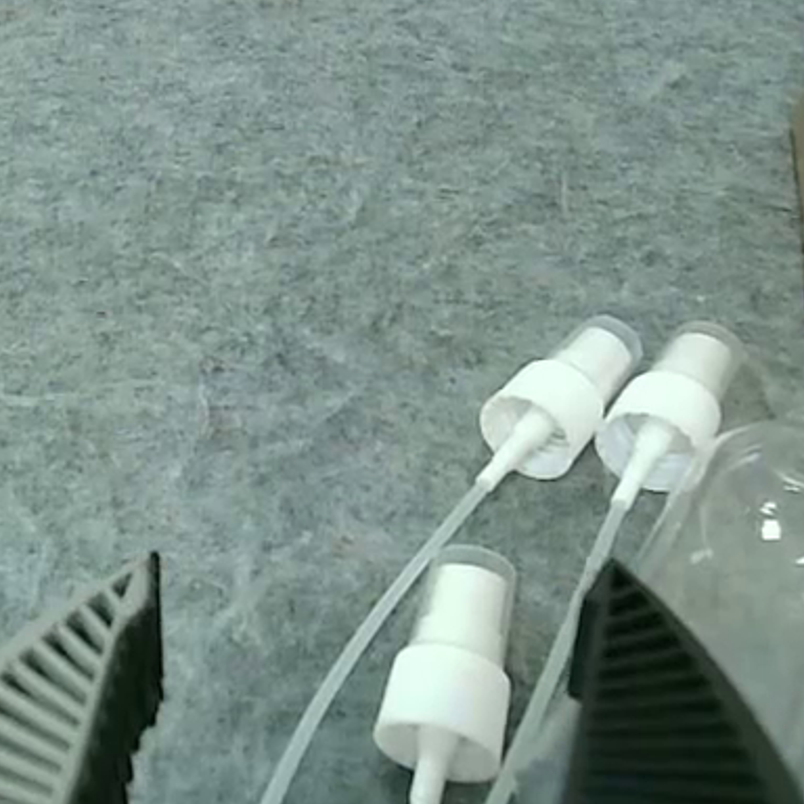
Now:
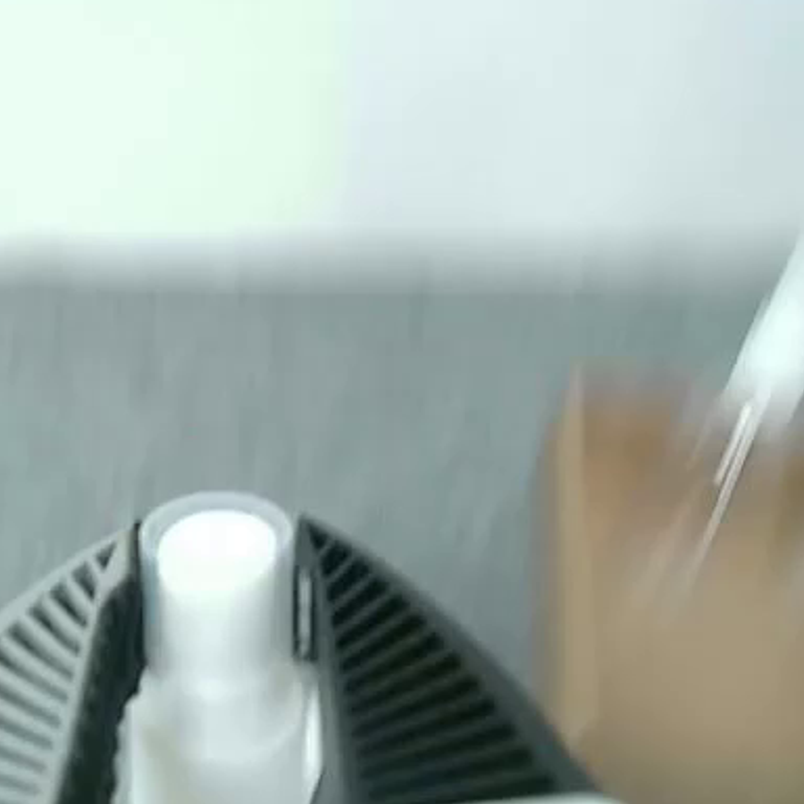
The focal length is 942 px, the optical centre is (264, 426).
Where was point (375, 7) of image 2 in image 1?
out of view
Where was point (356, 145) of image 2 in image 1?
out of view
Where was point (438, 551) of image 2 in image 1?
[644, 233]
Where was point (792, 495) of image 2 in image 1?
out of view
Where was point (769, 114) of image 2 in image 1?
out of view
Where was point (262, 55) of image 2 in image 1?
out of view
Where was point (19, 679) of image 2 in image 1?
on the gripper
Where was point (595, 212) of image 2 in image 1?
out of view
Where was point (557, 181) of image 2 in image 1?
out of view
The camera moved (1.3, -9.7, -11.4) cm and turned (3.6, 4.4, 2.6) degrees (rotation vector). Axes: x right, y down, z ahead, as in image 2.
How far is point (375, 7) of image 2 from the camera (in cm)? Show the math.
In image 1: out of view, so can't triangulate
Estimated depth ≈ 42.4 cm
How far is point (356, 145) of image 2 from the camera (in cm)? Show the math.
In image 1: out of view, so can't triangulate
Estimated depth ≈ 47.8 cm
